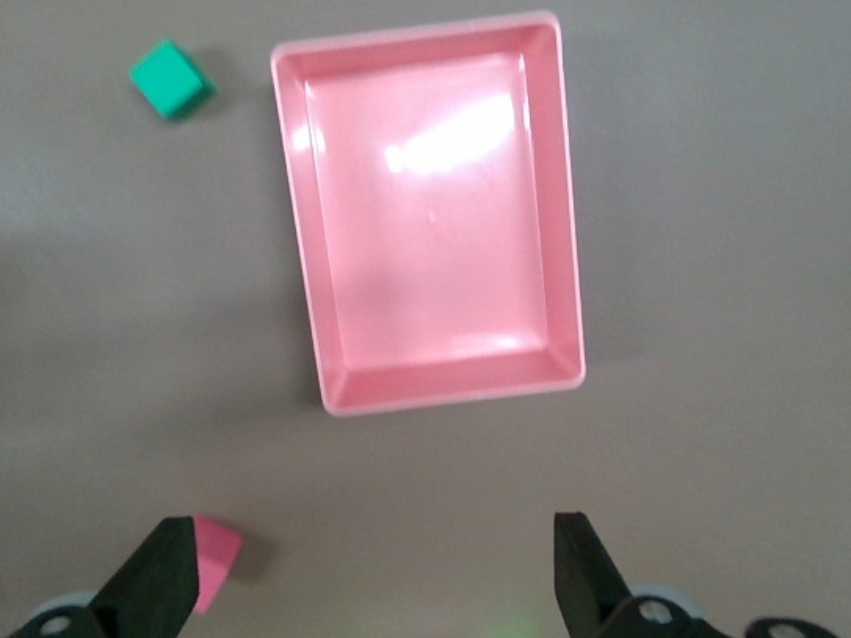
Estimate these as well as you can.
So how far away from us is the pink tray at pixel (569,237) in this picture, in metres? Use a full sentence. The estimated depth of the pink tray at pixel (569,237) from the camera is 0.535 m.
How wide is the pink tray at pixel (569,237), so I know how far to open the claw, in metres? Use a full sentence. From the image, the width of the pink tray at pixel (569,237) is estimated at 0.246 m.
